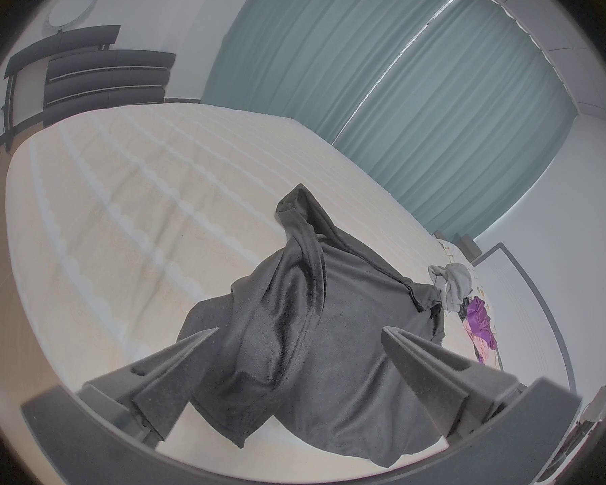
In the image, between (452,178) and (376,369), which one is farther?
(452,178)

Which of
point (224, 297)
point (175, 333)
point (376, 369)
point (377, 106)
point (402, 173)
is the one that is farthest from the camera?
point (402, 173)

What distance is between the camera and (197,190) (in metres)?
0.229

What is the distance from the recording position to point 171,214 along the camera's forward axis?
0.602 ft

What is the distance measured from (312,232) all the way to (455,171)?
1689 millimetres

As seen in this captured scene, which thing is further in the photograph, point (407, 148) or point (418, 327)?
point (407, 148)

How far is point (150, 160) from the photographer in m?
0.209

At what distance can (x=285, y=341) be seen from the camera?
0.530ft

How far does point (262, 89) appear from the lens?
1.314 metres

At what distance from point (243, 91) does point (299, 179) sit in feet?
5.724

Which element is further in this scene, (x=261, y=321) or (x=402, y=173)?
(x=402, y=173)

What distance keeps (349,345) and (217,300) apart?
16.5 cm

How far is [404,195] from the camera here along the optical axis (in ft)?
4.716

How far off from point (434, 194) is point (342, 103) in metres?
1.125

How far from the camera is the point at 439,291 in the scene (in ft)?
1.562

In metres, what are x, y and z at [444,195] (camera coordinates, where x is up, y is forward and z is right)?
(0.431, 1.304, 1.285)

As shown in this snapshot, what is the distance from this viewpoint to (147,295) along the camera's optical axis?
0.120 m

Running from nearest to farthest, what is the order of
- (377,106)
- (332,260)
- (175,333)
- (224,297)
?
(175,333)
(224,297)
(332,260)
(377,106)

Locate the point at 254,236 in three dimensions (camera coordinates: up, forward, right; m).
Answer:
(0.009, 0.238, -0.068)

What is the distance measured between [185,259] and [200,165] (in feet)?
0.637

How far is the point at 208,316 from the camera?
0.137 meters

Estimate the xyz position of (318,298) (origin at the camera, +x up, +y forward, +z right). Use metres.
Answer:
(-0.071, 0.216, 0.020)

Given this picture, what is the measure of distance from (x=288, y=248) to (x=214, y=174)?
188 mm
